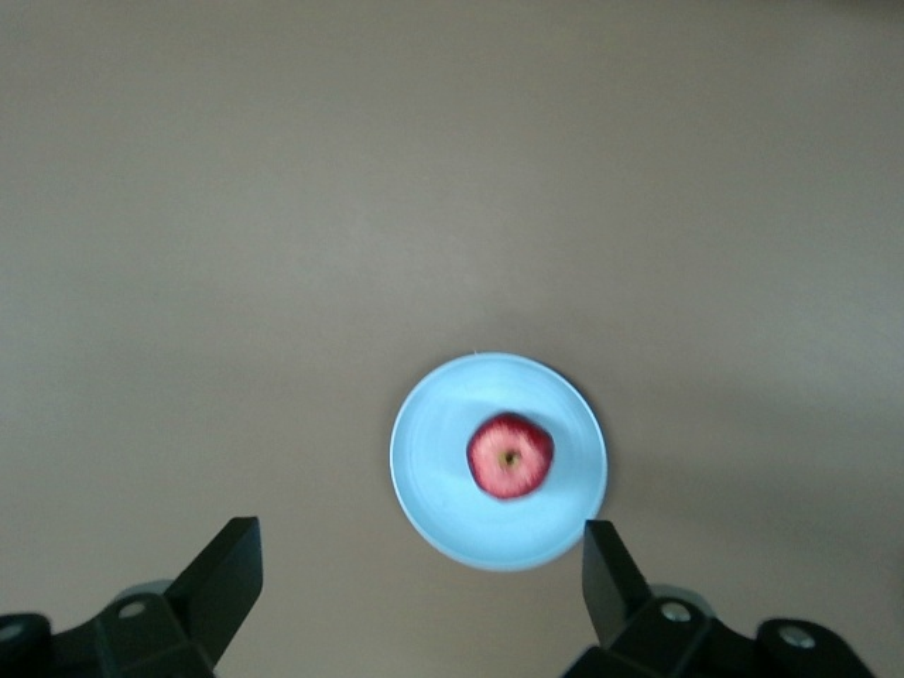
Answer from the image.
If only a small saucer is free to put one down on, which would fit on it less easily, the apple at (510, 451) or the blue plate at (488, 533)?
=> The blue plate.
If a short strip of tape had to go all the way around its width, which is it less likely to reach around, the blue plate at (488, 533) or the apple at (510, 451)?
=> The blue plate.
